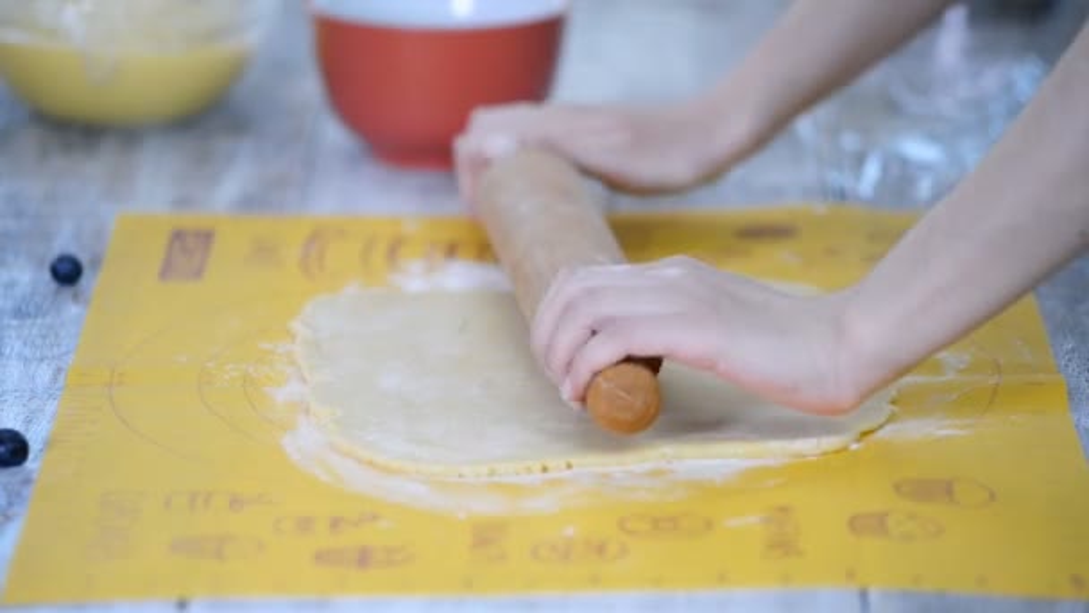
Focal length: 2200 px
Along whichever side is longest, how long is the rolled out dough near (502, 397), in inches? 11.6 inches
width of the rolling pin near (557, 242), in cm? 5.9 centimeters
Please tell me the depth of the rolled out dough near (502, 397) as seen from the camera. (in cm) 111.3 centimeters
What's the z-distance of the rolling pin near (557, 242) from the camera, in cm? 115.2 centimeters
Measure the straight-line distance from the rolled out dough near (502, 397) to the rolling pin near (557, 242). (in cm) 9.3 centimeters
